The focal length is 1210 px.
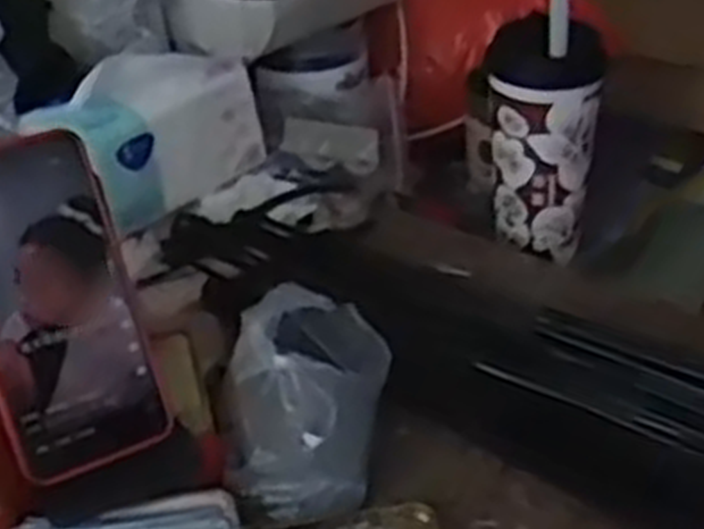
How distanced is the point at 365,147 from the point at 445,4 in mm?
188

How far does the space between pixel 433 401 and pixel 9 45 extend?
0.378m

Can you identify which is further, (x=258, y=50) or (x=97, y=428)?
(x=258, y=50)

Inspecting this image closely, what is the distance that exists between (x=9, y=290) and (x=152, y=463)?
4.60 inches

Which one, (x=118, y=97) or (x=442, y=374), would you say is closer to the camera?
(x=442, y=374)

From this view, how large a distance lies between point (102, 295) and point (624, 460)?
11.47 inches

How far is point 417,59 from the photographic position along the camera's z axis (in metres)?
1.033

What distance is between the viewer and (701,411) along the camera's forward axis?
671mm

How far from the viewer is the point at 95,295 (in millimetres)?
611

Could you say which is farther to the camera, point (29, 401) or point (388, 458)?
point (388, 458)

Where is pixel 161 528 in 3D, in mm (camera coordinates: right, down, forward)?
(-94, 131, 609)

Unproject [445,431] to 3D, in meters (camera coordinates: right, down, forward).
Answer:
(0.054, 0.096, 0.693)

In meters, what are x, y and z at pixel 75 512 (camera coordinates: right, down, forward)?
(-0.136, 0.122, 0.610)

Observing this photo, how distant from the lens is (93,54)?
90.1cm

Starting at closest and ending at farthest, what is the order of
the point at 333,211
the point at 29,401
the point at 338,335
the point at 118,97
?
the point at 29,401 < the point at 338,335 < the point at 118,97 < the point at 333,211

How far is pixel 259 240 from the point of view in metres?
0.823

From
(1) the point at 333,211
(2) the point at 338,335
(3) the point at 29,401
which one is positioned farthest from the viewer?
(1) the point at 333,211

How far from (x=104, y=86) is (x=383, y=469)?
1.073 ft

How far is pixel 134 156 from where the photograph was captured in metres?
0.816

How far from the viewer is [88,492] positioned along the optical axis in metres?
0.618

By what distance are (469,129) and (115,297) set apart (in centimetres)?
48.7

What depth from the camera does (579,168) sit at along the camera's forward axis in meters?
0.887

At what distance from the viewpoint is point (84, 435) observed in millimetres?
606
